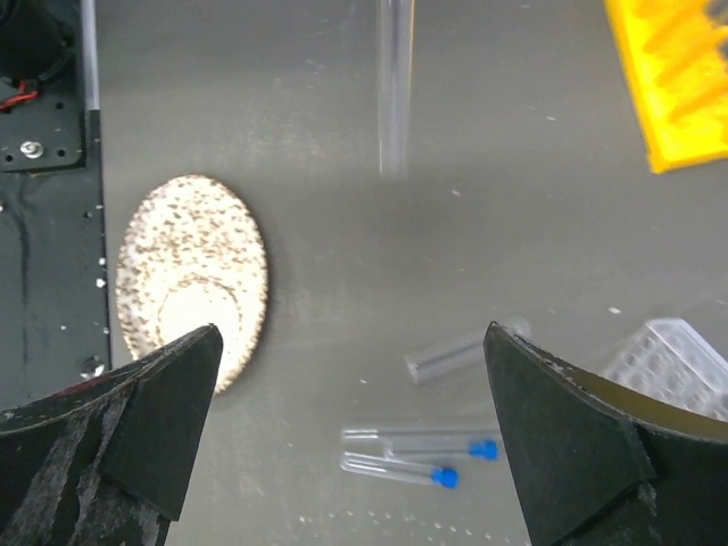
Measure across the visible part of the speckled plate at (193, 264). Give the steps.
Physical span ~ 12.2 cm
Edges: (122, 247), (265, 307)
Apparent span = sqrt((265 - 122)**2 + (307 - 247)**2) = 155 px
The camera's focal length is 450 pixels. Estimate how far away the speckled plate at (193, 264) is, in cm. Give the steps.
Depth = focal length * physical span / apparent span = 450 * 12.2 / 155 = 35.4 cm
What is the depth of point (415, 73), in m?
0.38
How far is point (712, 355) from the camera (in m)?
0.32
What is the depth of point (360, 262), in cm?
35.7
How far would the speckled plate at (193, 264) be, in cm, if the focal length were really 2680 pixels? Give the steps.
Depth = focal length * physical span / apparent span = 2680 * 12.2 / 155 = 210.9 cm
